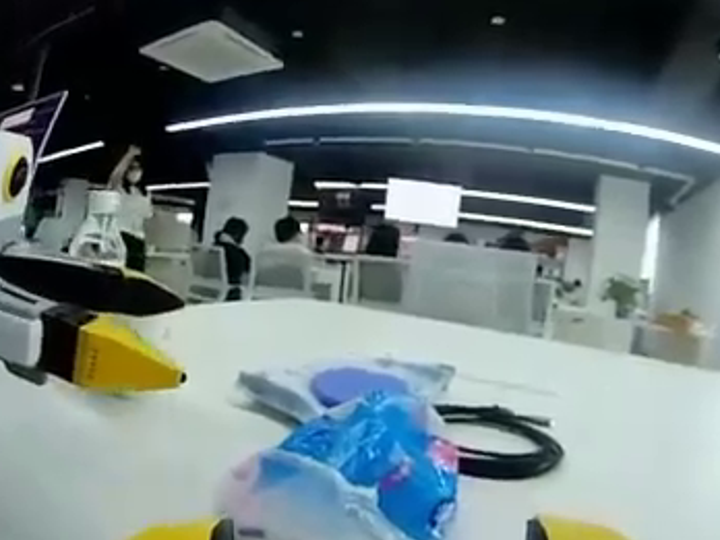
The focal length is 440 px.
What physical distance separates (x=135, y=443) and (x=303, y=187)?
204.72 inches

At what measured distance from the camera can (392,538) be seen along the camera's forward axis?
0.14 meters

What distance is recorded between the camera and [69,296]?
22.3 centimetres

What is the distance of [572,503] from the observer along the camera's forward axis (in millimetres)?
225

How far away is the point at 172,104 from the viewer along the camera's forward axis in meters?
4.65

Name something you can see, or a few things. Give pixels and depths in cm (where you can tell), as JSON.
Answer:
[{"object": "blue packet", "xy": [354, 476], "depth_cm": 15.9}, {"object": "wipes pack", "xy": [344, 383], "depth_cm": 39.8}, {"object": "black cable", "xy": [499, 441]}]

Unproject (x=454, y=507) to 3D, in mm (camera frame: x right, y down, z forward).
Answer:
(42, 105, 172)

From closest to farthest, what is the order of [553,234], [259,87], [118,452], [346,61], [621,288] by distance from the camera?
[118,452] < [621,288] < [346,61] < [259,87] < [553,234]

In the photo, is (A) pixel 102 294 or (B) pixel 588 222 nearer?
(A) pixel 102 294

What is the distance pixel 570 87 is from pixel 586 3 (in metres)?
1.22

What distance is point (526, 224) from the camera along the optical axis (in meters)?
5.03

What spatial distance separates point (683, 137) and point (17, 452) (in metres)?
4.61

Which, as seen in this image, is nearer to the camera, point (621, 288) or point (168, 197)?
point (621, 288)

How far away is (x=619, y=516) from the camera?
0.21 meters

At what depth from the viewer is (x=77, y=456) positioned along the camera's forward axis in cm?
21.1

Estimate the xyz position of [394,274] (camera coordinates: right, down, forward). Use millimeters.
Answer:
(211, 25, 2703)

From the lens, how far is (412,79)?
3.81 m

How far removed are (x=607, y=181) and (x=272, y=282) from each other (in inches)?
169.88
